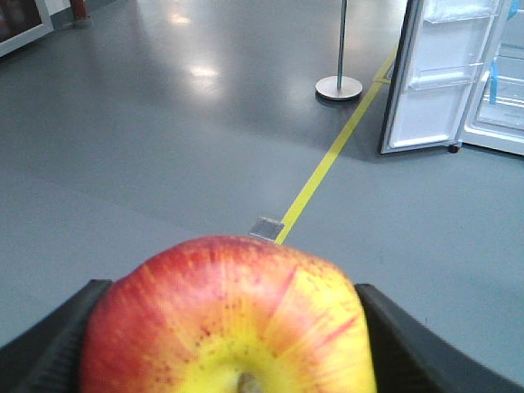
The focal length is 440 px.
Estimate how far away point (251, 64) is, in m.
3.05
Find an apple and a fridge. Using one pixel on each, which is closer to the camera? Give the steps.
Apple: pixel (233, 334), depth ≈ 9.1 cm
Fridge: pixel (456, 88), depth ≈ 191.0 cm
Depths: 9.1 < 191.0
Answer: apple
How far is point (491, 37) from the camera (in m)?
1.77
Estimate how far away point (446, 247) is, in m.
1.69
